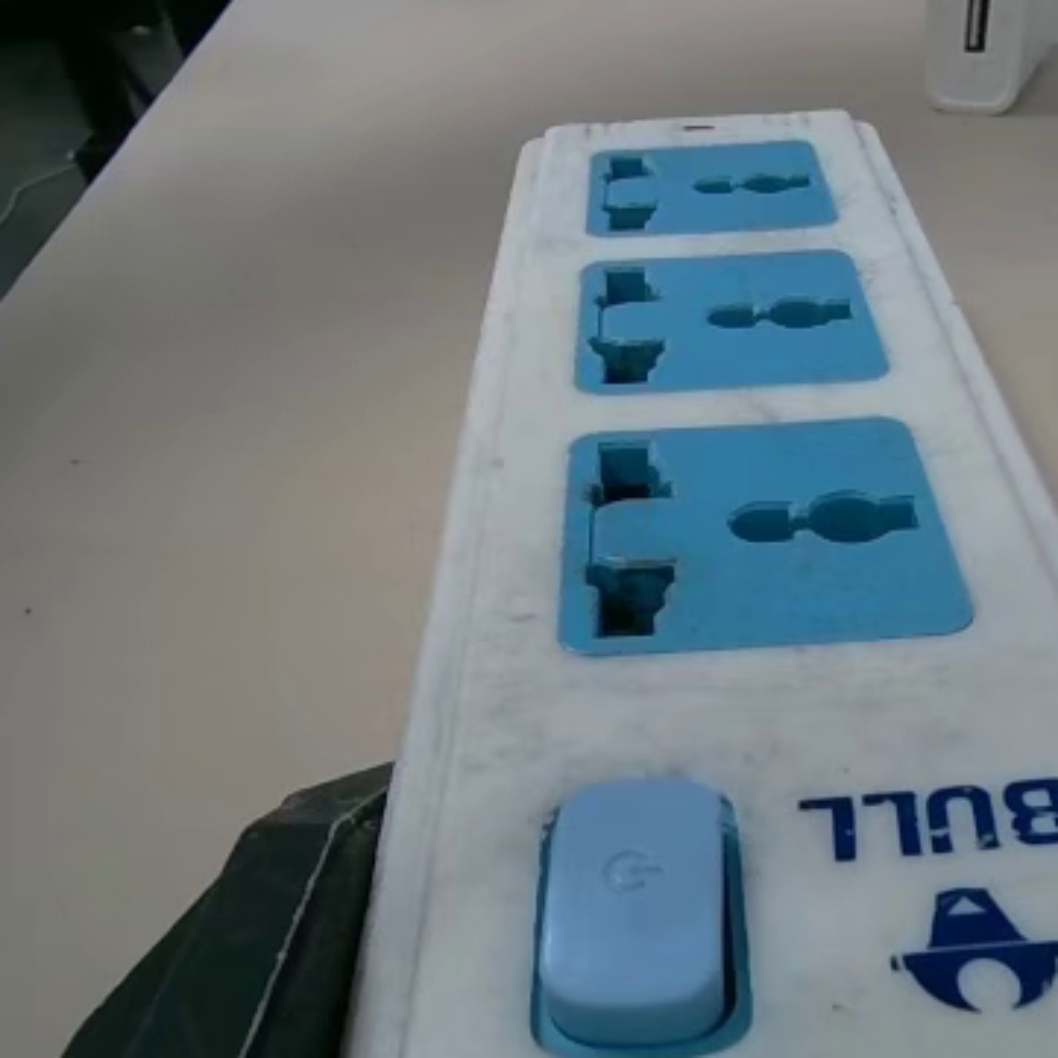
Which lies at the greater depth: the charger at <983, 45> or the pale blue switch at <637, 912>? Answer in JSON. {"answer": "charger"}
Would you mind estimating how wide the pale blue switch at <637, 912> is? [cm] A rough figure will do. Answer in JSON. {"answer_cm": 1}
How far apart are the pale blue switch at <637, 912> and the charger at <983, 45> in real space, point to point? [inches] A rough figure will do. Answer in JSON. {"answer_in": 10}
